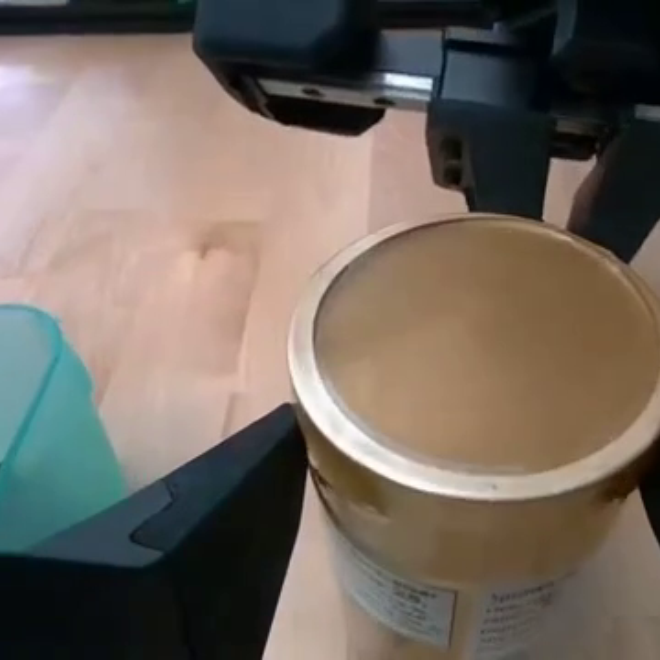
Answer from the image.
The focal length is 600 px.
what correction lines the end effector up with the jar at (484,349)? horizontal and vertical
About 0.0 inches to the right and 0.9 inches up.

Work out how far the jar at (484,349) is from the camera's viewpoint.
I'd estimate 3.4 inches.

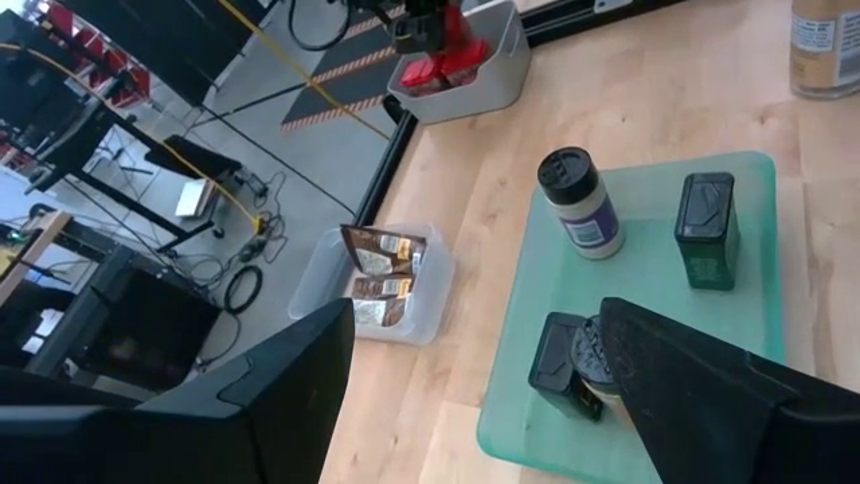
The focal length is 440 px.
Work out how far the tray at (645,269) is from the camera's viewpoint.
I'd estimate 15.2 inches.

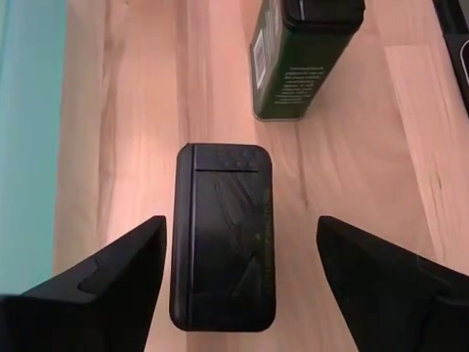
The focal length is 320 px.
Work out how far the dark green pepper tin at (298,73) is from the camera's viewpoint.
I'd estimate 5.9 inches.

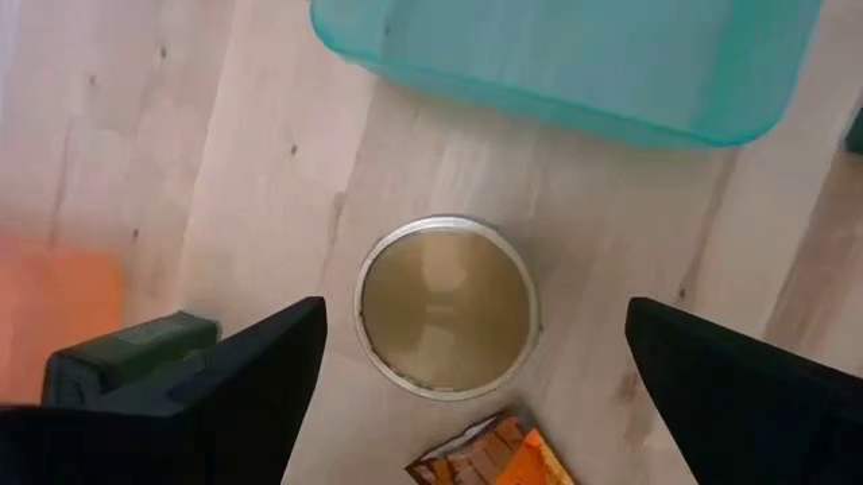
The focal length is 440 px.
Work out how far the tan round jar at (448,309) is from the camera's viewpoint.
I'd estimate 5.3 inches.

